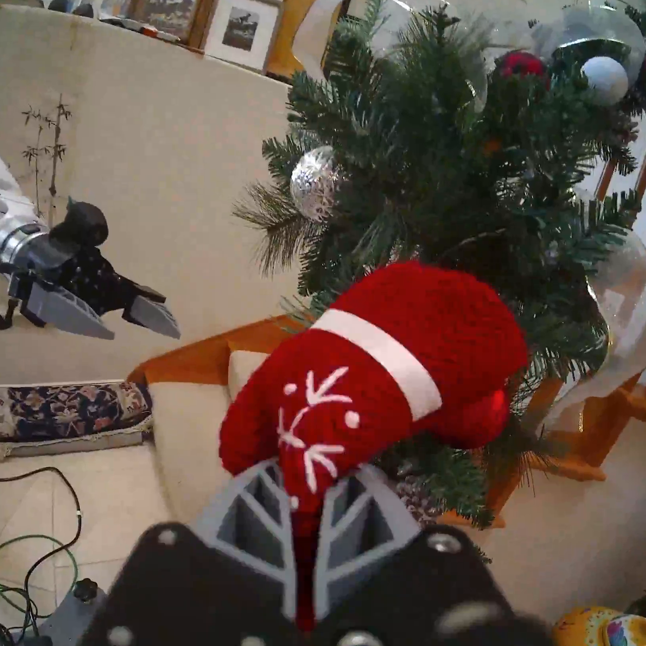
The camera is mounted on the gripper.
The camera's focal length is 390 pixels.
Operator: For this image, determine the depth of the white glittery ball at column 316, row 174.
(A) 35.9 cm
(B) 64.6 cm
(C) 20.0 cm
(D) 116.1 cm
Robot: A
